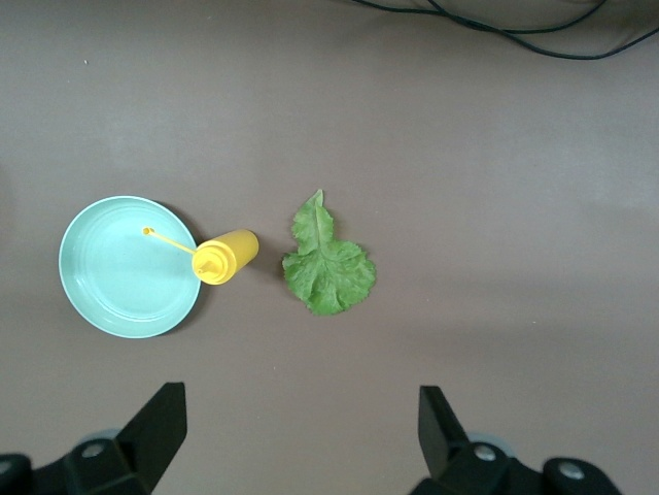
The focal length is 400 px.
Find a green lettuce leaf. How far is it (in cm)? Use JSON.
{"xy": [331, 273], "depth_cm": 55.5}
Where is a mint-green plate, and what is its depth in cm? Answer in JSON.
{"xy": [131, 284], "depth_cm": 56.3}
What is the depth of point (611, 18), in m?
0.512
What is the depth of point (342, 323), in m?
0.572
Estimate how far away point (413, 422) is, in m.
0.589
